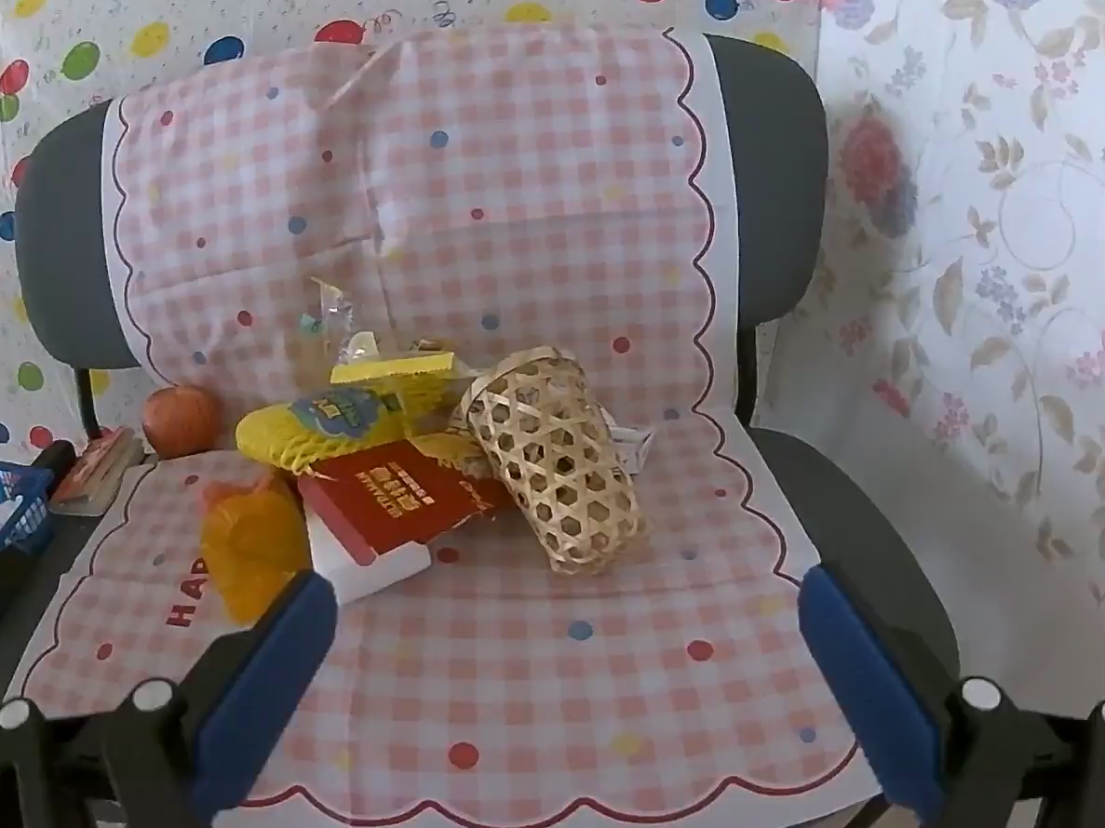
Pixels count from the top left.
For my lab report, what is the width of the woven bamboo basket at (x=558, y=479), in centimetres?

7.7 cm or so.

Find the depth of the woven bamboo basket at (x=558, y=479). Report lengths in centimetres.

Somewhere near 33.4 cm.

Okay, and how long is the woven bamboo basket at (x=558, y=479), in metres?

Roughly 0.139 m.

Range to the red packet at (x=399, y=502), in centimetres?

33.1 cm from the camera.

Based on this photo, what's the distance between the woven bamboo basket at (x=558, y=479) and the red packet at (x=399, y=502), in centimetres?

That's roughly 9.5 cm.

